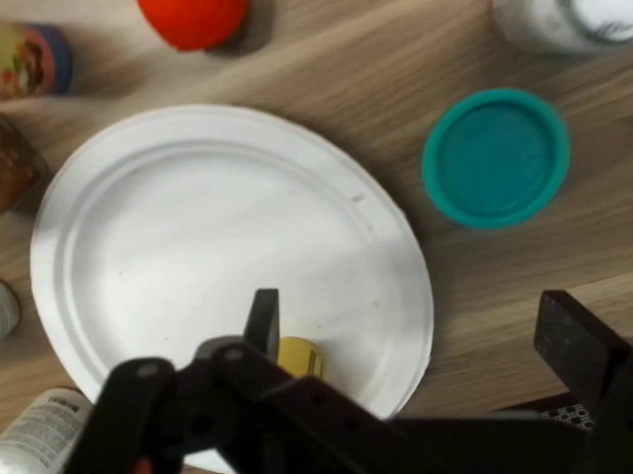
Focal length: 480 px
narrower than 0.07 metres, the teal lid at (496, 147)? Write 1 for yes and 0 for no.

1

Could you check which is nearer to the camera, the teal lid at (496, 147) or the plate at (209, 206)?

teal lid

